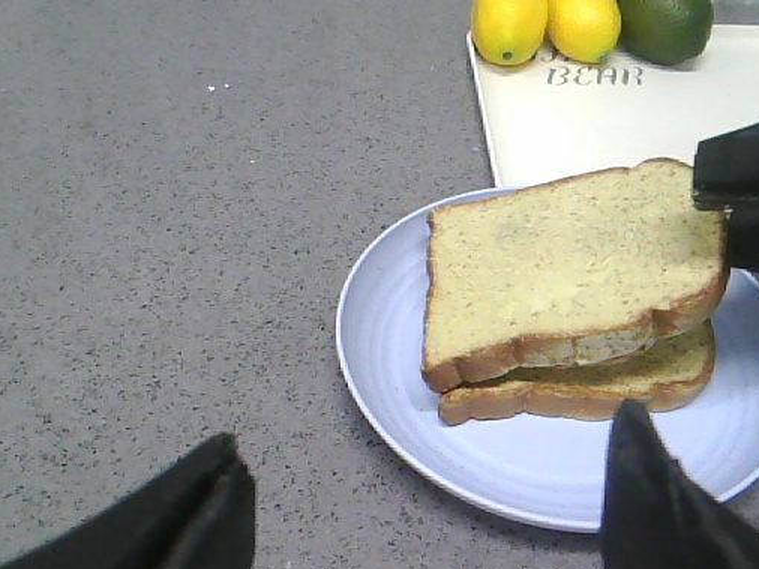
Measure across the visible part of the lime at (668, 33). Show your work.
Physical size ≈ 6.8 cm
Edges: (621, 33), (710, 33)
Size in pixels = 710 - 621 = 89 px
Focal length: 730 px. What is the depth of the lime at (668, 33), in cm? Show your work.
Depth = focal length * physical size / size in pixels = 730 * 6.8 / 89 = 55.8 cm
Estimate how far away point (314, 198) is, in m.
0.474
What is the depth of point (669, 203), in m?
0.346
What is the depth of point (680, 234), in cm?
33.5
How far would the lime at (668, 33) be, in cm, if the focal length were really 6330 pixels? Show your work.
Depth = focal length * physical size / size in pixels = 6330 * 6.8 / 89 = 483.6 cm
